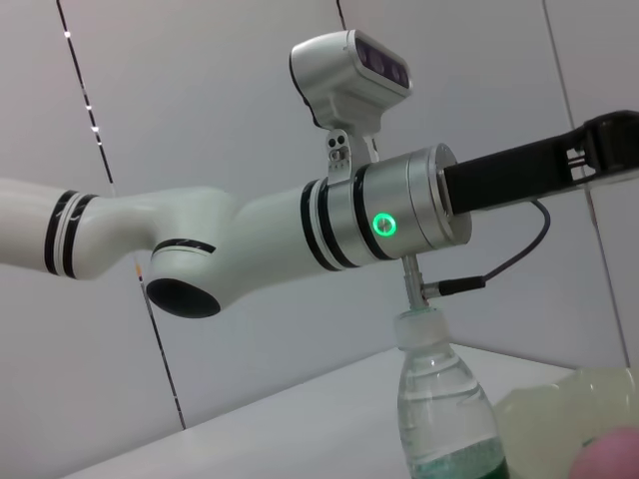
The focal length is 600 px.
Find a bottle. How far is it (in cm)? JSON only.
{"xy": [449, 434], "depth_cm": 35.8}
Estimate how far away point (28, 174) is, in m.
0.800
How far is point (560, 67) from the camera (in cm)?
60.4
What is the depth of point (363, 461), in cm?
60.8
